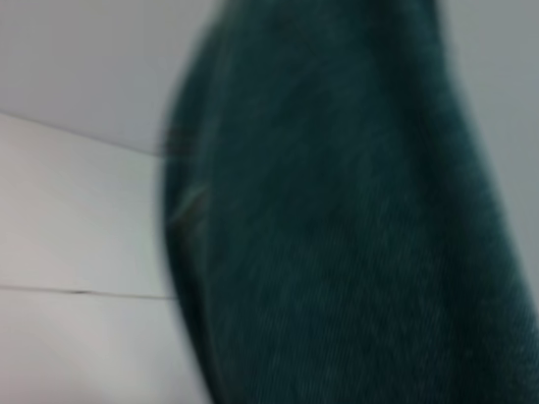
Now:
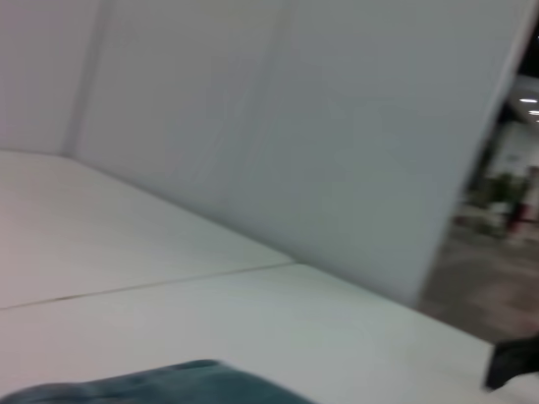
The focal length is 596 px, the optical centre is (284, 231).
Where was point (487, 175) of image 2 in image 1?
out of view
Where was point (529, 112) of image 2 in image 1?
out of view
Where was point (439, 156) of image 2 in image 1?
out of view
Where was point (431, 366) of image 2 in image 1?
out of view
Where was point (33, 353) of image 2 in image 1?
out of view
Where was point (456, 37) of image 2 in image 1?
out of view
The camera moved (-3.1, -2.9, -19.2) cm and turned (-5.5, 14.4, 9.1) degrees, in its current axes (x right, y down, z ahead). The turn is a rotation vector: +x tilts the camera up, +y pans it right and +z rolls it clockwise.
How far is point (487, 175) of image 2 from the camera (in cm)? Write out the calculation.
Match in image 1: out of view, so can't triangulate
Estimated depth: about 512.2 cm
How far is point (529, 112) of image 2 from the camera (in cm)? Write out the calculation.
Match in image 1: out of view, so can't triangulate
Estimated depth: about 534.6 cm
